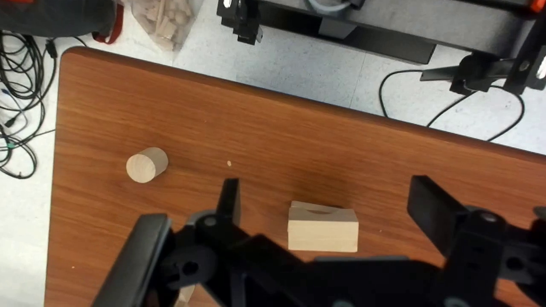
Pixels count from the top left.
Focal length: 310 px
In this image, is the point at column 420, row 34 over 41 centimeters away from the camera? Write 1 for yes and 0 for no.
0
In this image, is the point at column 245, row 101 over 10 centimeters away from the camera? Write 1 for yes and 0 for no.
1
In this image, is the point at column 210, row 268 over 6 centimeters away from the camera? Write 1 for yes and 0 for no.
1
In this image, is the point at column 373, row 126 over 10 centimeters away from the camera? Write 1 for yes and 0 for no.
1
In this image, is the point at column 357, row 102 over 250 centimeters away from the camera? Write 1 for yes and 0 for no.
0
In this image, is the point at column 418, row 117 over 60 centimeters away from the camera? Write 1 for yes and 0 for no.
1
